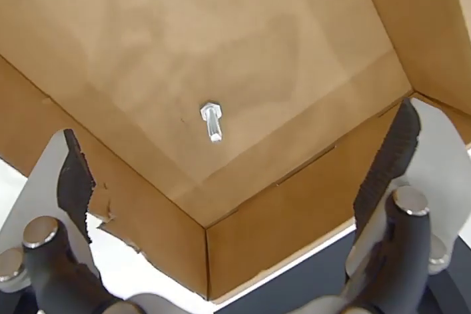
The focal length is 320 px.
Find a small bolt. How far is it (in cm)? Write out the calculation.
Position in the image: (212, 124)
Edges: (210, 101), (212, 142)
Size in the image = √((212 − 210)² + (142 − 101)²) = 41 px
Real size ≈ 3.0 cm
Distance = focal length × real size ÷ size in the image = 320 × 3.0 ÷ 41 = 23.4 cm
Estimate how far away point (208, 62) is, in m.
0.209
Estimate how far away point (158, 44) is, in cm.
19.9
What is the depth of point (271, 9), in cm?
20.1
